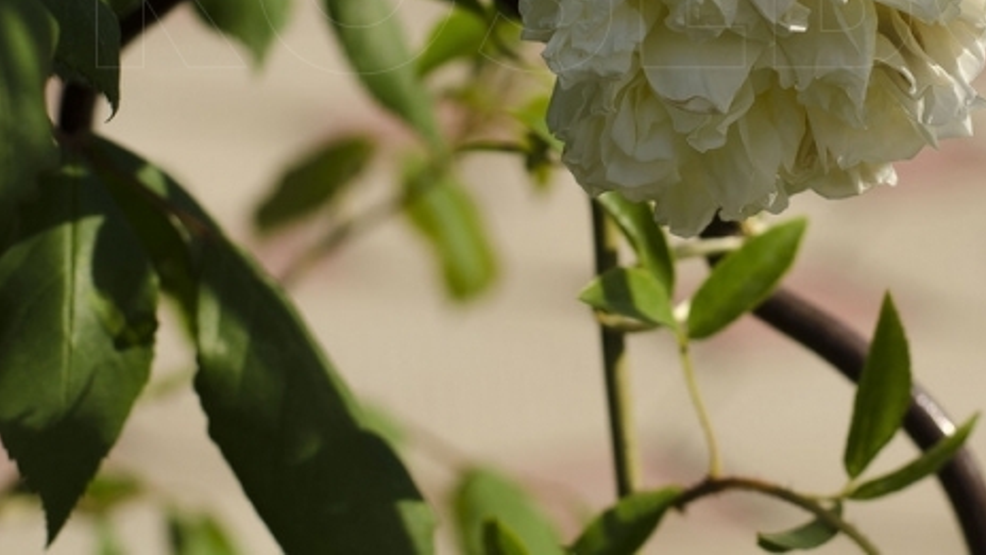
[request] please estimate depth for the green stem seen at [615, 368]
(in metres)
[reply] 0.390
